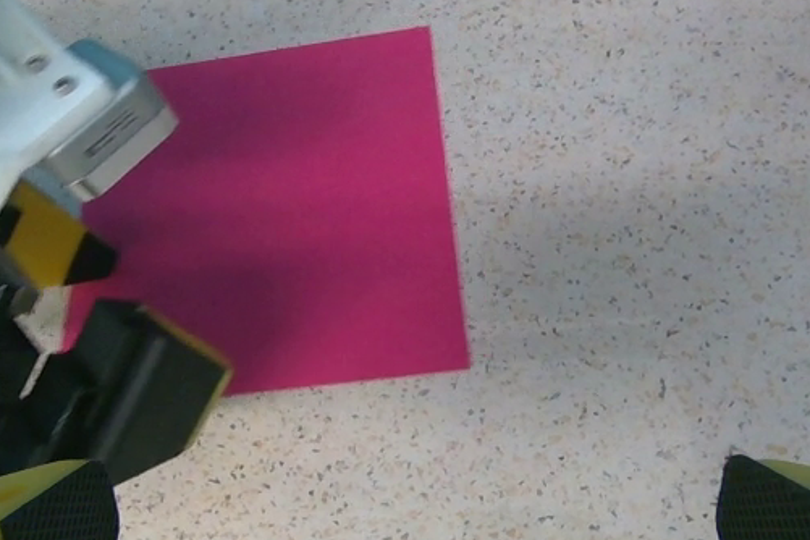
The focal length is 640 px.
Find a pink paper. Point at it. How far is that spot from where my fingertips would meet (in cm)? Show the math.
Where the fingertips would meet: pixel (417, 492), depth ≈ 9.3 cm
Pink paper: pixel (285, 227), depth ≈ 30.5 cm
Forward = object depth - fingertip depth = 30.5 - 9.3 = 21.2 cm
Right of the fingertips ≈ -6.1 cm
Down from the fingertips ≈ -4.9 cm
Distance = sqrt(forward^2 + right^2 + down^2) = sqrt(21.2^2 + (-6.1)^2 + (-4.9)^2) = 22.6 cm
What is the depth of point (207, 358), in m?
0.216
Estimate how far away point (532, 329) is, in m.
0.269
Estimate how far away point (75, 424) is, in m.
0.194
